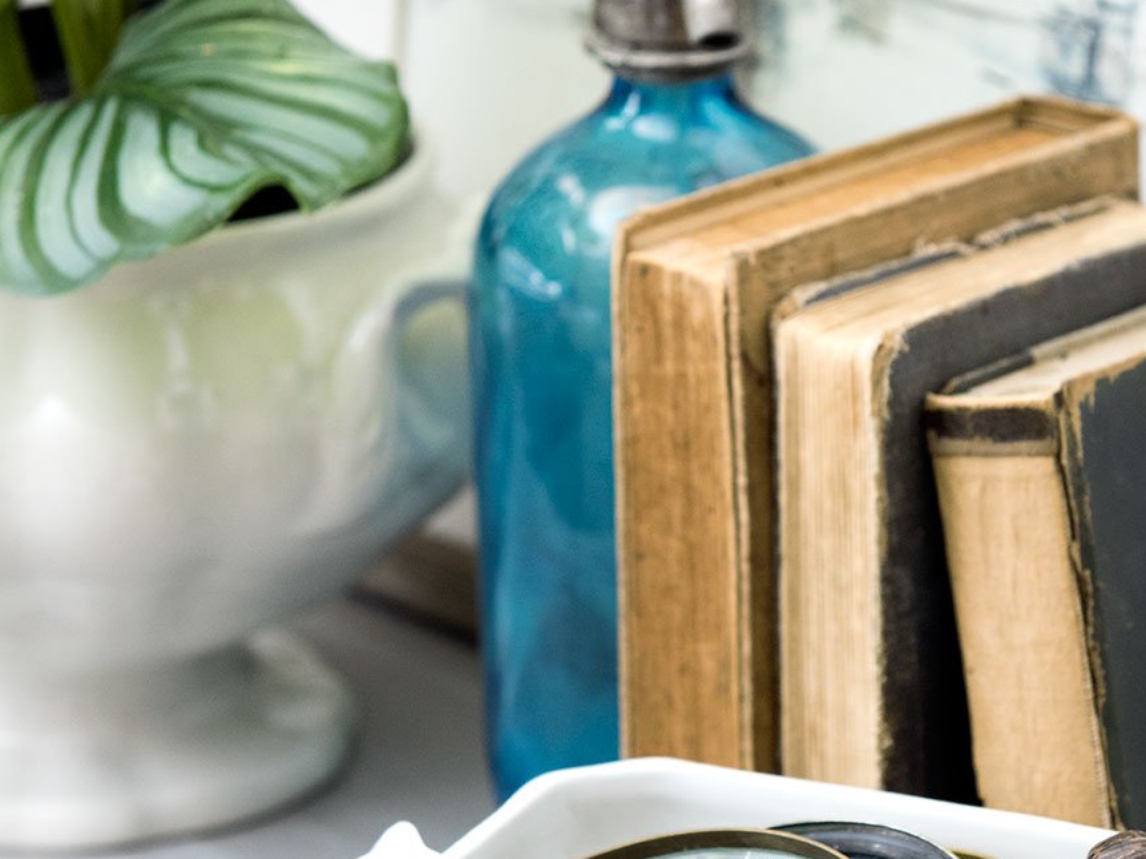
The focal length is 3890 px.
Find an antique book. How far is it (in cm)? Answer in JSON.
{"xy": [731, 400], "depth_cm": 94.9}
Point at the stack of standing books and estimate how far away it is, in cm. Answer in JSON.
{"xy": [1004, 483], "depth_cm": 93.0}
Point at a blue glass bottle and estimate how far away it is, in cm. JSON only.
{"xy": [568, 271], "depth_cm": 104.3}
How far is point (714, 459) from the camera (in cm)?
96.0
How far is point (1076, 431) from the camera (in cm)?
92.3
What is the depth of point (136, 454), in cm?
103.4
